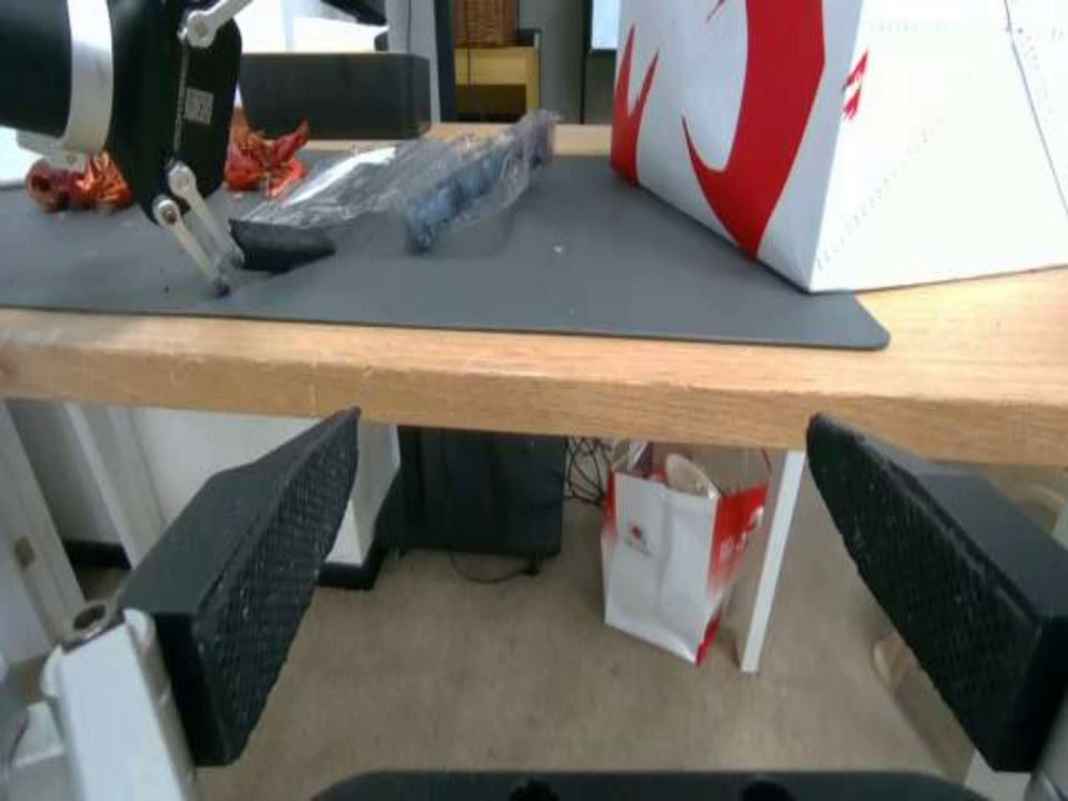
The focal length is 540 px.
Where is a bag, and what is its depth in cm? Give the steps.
Pixel: (673, 546)
Opposite edges: (664, 647), (686, 493)
Size in the image = √((686 − 664)² + (647 − 493)²) = 156 px
True size ≈ 29.2 cm
Distance = focal length × true size ÷ size in the image = 540 × 29.2 ÷ 156 = 101.1 cm
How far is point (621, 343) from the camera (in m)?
0.251
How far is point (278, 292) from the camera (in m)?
0.290
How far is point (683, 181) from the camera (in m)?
0.384
